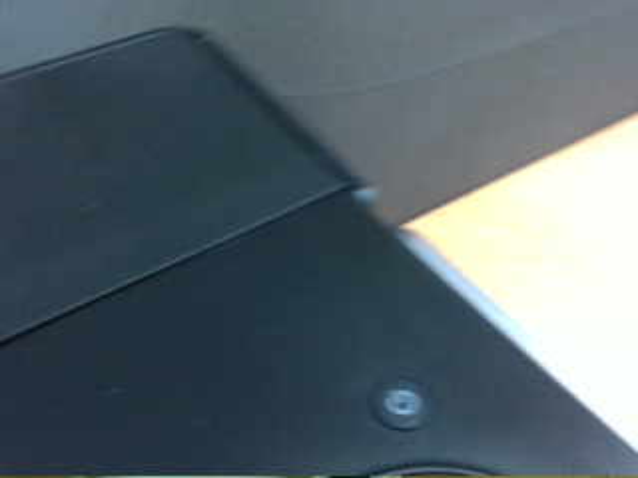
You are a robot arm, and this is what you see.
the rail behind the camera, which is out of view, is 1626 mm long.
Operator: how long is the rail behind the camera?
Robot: the rail is 1626 mm long.
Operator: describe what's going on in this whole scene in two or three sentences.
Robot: a dark object with flat panels and a rounded corner fills much of the left and bottom of the view, with a small round fitting on it. behind it is a plain grey surface, and on the right there's a pale, wood-coloured area that's very brightly lit. the picture is blurry and nothing seems to be labelled.
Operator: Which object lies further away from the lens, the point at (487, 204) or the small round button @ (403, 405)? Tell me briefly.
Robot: I think the point at (487, 204).
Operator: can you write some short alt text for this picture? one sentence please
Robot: a blurry close-up of a dark, flat-panelled object with a round screw-like detail, next to a bright wood-toned surface.
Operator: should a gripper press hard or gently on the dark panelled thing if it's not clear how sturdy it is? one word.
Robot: gently
